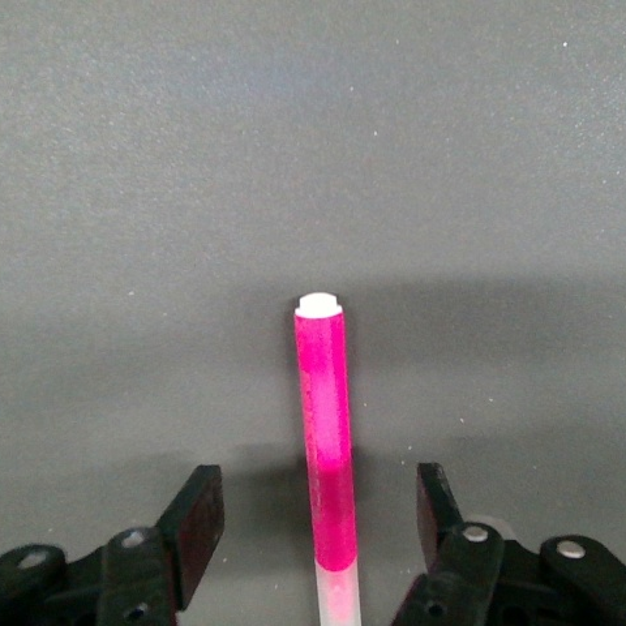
- In the image from the wrist camera, what shift lines the gripper up on the pink marker?
- Needs 0.1 in to the right and 1.0 in up to point at the pink marker.
